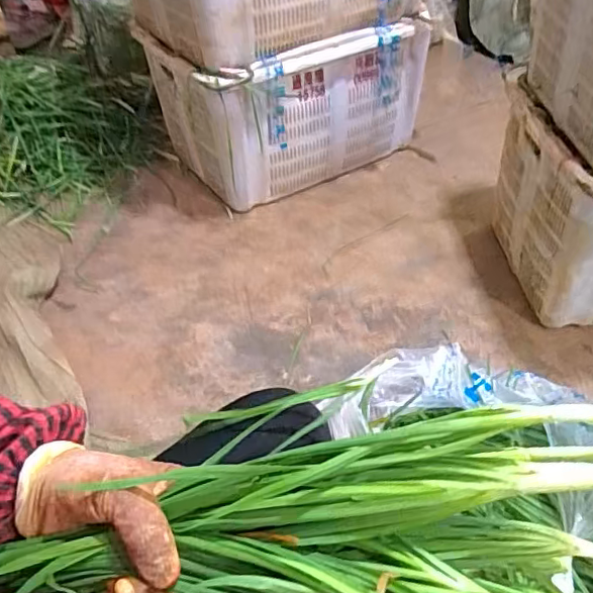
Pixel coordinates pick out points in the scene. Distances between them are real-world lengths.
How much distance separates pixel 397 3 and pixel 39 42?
1611 millimetres

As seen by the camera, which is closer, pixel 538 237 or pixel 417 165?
pixel 538 237

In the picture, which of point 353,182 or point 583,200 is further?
point 353,182

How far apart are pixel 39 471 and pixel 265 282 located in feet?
3.32

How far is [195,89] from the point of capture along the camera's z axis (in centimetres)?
133.6

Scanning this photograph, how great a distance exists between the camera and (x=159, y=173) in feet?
5.55

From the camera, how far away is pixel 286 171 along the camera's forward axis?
4.981 feet

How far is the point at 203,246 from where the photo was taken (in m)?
1.42

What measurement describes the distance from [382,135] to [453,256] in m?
0.43

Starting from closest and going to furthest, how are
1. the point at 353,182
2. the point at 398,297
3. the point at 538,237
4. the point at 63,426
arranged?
the point at 63,426, the point at 538,237, the point at 398,297, the point at 353,182

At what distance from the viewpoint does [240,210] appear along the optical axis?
5.127ft

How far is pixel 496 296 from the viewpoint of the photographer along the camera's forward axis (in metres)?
1.29

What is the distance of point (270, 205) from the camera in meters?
1.54

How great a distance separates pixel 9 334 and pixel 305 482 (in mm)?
1022

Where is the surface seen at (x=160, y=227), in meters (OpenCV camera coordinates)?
(-0.345, -0.167, 1.513)

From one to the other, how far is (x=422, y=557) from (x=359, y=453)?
0.222 feet

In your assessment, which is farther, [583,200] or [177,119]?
[177,119]

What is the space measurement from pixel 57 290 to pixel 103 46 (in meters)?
0.98

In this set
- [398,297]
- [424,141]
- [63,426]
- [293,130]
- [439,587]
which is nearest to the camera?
[439,587]

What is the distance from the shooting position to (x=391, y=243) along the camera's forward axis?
4.689ft

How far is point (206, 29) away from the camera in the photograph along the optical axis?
121.2 centimetres

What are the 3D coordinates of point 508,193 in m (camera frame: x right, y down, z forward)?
(0.476, -0.222, 1.274)

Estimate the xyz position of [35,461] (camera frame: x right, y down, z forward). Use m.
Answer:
(-0.157, 0.102, 0.346)
